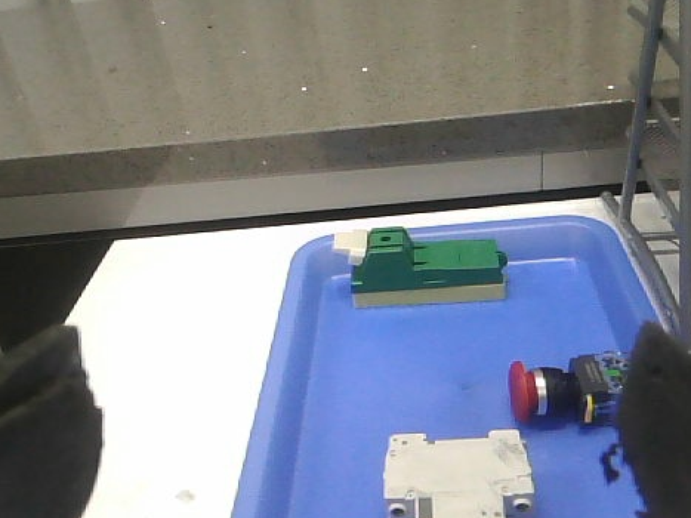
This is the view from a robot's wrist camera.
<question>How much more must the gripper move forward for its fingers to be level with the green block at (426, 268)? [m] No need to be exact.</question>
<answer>about 0.40 meters</answer>
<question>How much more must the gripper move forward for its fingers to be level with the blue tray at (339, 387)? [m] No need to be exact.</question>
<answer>about 0.32 meters</answer>
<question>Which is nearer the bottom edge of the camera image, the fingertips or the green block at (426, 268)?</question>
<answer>the fingertips</answer>
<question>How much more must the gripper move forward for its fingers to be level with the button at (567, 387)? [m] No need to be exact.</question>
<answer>about 0.27 meters</answer>
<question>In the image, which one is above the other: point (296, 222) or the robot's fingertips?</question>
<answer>point (296, 222)</answer>
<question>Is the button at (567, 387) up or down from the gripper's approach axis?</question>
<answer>down</answer>
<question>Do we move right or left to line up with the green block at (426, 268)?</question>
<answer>right</answer>
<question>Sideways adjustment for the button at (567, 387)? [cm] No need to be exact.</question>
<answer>12 centimeters right</answer>
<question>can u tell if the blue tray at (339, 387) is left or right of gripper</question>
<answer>left</answer>
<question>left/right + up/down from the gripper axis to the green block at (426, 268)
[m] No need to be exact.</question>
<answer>0.05 meters right and 0.15 meters down</answer>
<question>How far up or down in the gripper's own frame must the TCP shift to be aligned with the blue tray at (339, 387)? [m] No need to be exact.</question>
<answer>0.20 meters down</answer>
